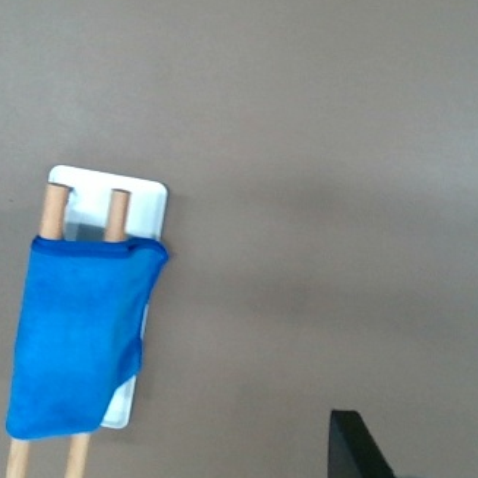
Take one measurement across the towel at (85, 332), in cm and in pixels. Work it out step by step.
True size: about 15.0 cm
Edges: (69, 435), (100, 243)
Size in pixels = sqrt((100 - 69)^2 + (435 - 243)^2) = 194 px
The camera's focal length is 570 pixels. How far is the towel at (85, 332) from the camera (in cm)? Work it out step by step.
Distance from the camera = focal length * true size / size in pixels = 570 * 15.0 / 194 = 44.1 cm
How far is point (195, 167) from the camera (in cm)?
51.9
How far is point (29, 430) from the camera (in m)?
0.410
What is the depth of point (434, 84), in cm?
51.0
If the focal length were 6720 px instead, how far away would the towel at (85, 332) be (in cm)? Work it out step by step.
Distance from the camera = focal length * true size / size in pixels = 6720 * 15.0 / 194 = 519.6 cm
